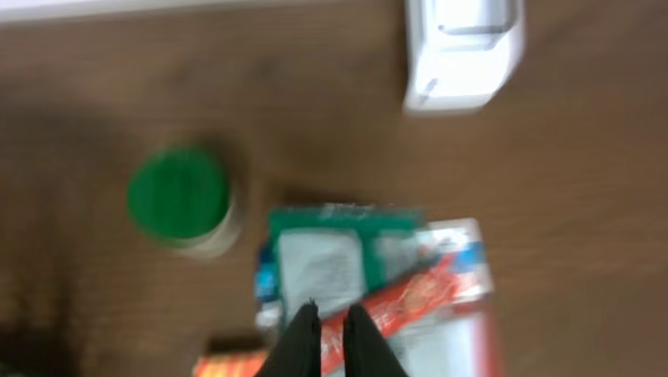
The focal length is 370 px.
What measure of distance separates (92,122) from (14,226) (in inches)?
4.67

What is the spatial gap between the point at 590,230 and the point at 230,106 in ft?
1.231

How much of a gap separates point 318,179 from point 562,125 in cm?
26.9

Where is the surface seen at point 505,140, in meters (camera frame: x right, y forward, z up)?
(0.179, 0.383, 0.050)

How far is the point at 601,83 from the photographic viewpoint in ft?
1.354

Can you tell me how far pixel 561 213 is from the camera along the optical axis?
13.99 inches

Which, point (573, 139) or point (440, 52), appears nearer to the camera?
point (440, 52)

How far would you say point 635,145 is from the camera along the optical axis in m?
0.385

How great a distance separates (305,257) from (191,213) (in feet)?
0.261

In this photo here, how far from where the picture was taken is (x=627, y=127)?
0.393 meters

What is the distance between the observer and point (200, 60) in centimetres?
39.2

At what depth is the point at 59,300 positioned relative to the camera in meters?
0.313

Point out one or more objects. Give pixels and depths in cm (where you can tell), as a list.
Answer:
- red packet (419, 293)
- green-lidded jar (179, 198): 24.1 cm

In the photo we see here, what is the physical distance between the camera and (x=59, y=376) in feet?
0.957

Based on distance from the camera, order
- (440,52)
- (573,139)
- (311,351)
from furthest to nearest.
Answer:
(573,139), (440,52), (311,351)

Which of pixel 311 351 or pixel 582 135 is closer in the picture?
pixel 311 351

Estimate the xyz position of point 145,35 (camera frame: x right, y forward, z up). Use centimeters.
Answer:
(-20.3, 39.3, 16.4)

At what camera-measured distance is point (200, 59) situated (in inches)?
15.44
